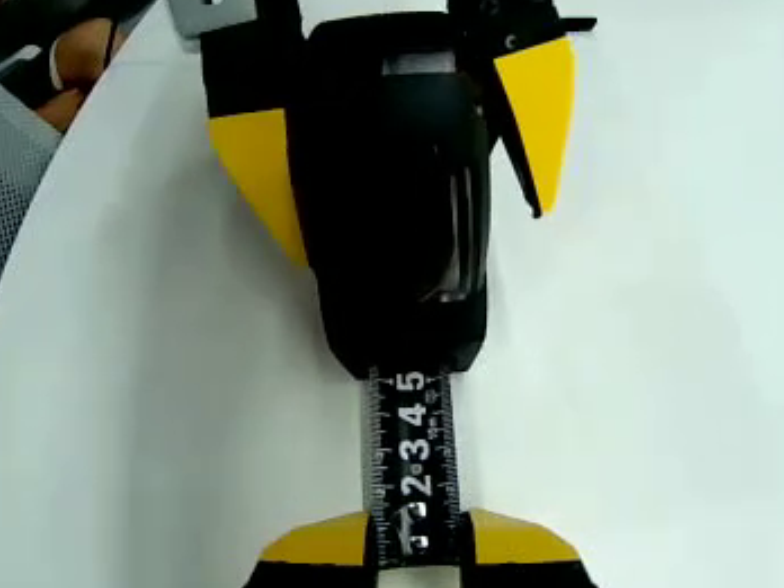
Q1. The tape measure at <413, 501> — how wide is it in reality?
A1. Just about 2.3 cm.

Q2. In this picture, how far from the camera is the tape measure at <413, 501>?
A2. It's roughly 11.5 cm from the lens.

